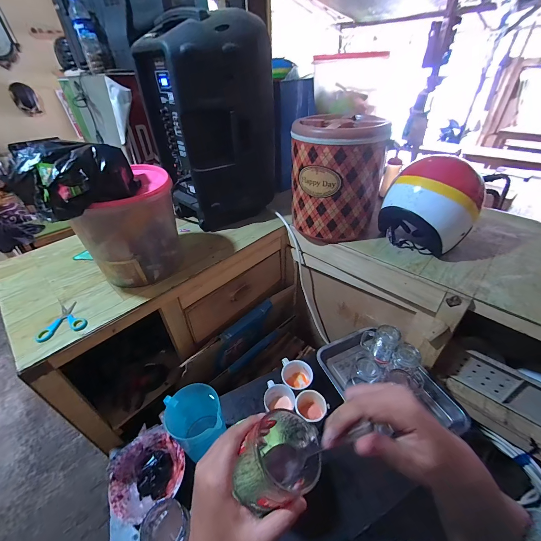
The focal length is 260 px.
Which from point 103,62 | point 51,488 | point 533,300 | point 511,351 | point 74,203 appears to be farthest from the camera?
point 51,488

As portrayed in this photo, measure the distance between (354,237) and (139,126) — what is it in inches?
40.20

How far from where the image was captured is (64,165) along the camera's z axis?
0.473 meters

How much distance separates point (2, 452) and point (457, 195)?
2.289 metres

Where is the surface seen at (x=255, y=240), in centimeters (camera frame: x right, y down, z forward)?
(-5.1, -9.9, 86.1)

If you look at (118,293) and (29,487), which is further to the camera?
(29,487)

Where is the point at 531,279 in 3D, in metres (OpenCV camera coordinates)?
(0.663, 0.023, 0.660)

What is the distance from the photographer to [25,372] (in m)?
0.505

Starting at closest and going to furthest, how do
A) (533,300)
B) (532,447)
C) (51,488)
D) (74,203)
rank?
(74,203) < (533,300) < (532,447) < (51,488)

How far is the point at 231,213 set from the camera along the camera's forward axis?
911 millimetres

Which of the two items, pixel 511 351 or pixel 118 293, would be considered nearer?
pixel 118 293

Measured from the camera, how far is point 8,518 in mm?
1152

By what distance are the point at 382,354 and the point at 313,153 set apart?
0.617 metres

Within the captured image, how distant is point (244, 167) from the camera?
33.67 inches

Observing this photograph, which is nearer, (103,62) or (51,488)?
(103,62)

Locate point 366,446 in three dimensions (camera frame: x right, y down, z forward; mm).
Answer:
(77, 142, 209)

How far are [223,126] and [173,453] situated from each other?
86.8 centimetres

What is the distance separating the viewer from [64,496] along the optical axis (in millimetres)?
1206

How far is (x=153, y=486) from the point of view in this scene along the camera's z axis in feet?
1.847

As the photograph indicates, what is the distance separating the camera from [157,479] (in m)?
0.571

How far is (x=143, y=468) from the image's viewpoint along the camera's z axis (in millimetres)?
601

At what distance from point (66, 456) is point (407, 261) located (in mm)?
1819

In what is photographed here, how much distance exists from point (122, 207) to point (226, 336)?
0.461 m
